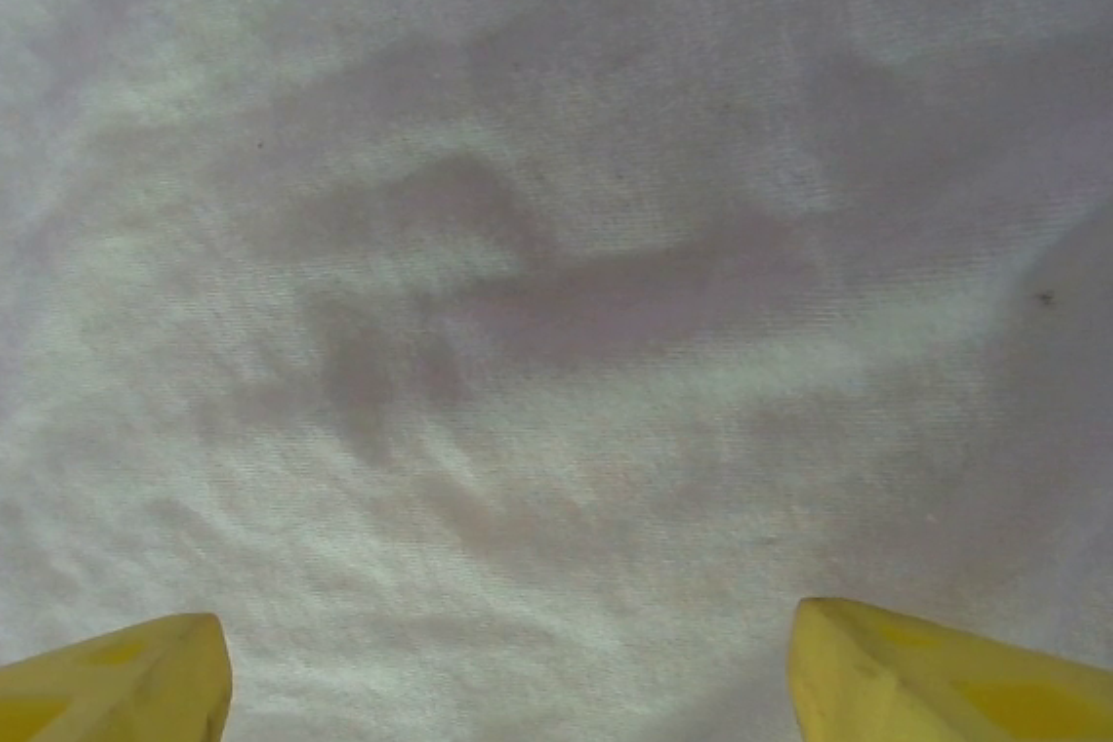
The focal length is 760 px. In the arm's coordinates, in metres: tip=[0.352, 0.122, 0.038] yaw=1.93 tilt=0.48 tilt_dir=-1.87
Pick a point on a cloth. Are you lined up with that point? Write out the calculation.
Cloth: at (494, 286)
Where the gripper would land: (567, 562)
Error right in the picture ≈ -0.010 m
Error up in the picture ≈ 0.041 m
Picture right, in the arm's axes = (cos(yaw), sin(yaw)) = (cos(1.93), sin(1.93)) = (-0.352, 0.936)
Picture up, in the arm's axes = (-sin(yaw), cos(yaw)) = (-0.936, -0.352)
Move = error right · picture right + error up · picture up = -0.010 · (-0.352, 0.936) + 0.041 · (-0.936, -0.352) = (-0.035, -0.024) m
Goal = tip + move = (0.352, 0.122) + (-0.035, -0.024) = (0.317, 0.098) m
Length of the move = √((-0.035)² + (-0.024)²) = 0.042 m
Lined up (within 0.02 m)? 0.042 ≥ 0.02, so no
